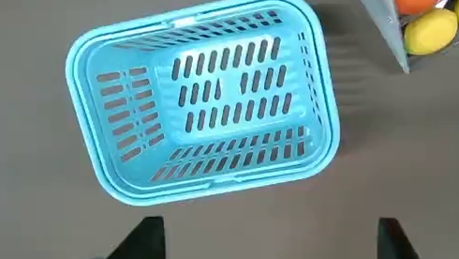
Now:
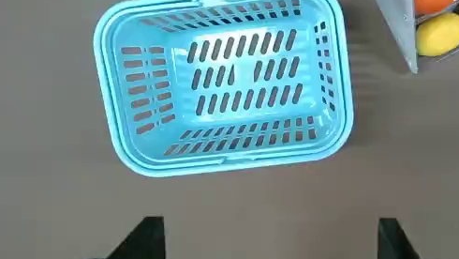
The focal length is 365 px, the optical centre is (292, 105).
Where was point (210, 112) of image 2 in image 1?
[199, 128]
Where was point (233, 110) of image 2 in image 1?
[223, 124]
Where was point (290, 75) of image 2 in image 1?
[278, 85]
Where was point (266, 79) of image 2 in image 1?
[254, 90]
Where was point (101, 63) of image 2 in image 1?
[75, 93]
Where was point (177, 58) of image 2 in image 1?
[161, 76]
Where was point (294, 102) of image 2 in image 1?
[284, 112]
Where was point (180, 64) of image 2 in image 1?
[164, 82]
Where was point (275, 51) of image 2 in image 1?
[261, 61]
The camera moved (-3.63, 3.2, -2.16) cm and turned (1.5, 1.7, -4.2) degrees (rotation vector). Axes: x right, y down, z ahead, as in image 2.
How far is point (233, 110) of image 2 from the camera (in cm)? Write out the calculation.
Same point in image 1: (223, 124)
Lens distortion: small
With the camera's turn undone = (223, 124) rotated by (-1.5, -1.7, 4.2) degrees = (210, 128)
Parallax in x = 210 - 233 = -23 px
Pixels from centre = 210 - 292 = -82 px
Depth = (focal length * move right - pixels from centre * move ahead) / parallax = (365 * (-3.63) - (-82) * (-2.16)) / (-23) = (-1324.95 - 177.12) / (-23) = -1502.07 / (-23) = 65.3 cm
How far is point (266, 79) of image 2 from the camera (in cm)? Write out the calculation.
Same point in image 1: (254, 90)
Lens distortion: small
With the camera's turn undone = (254, 90) rotated by (-1.5, -1.7, 4.2) degrees = (244, 96)
Parallax in x = 244 - 266 = -22 px
Pixels from centre = 244 - 292 = -48 px
Depth = (focal length * move right - pixels from centre * move ahead) / parallax = (365 * (-3.63) - (-48) * (-2.16)) / (-22) = (-1324.95 - 103.68) / (-22) = -1428.63 / (-22) = 64.9 cm
